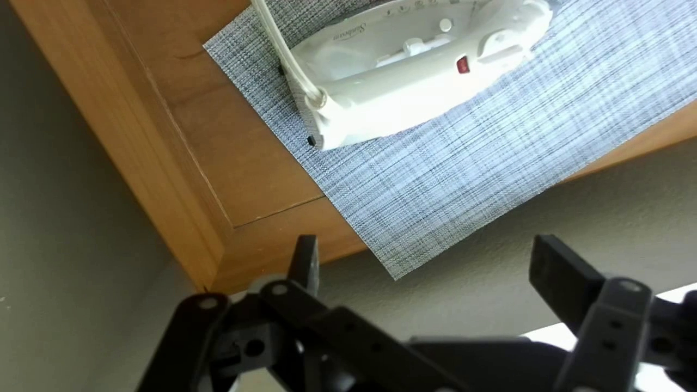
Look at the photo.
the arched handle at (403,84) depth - 27.6 cm
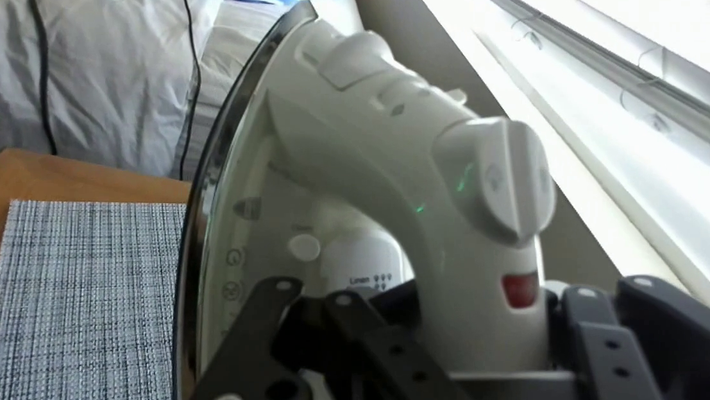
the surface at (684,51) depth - 39.7 cm
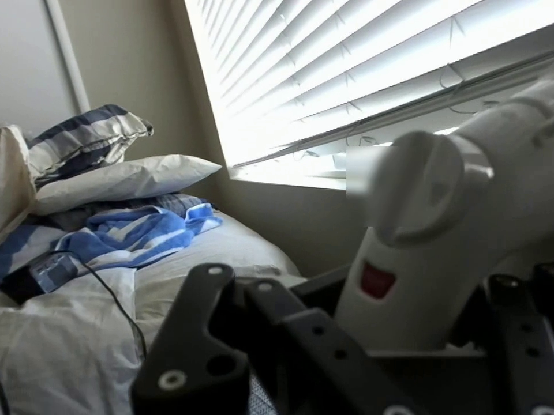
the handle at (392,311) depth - 11.0 cm
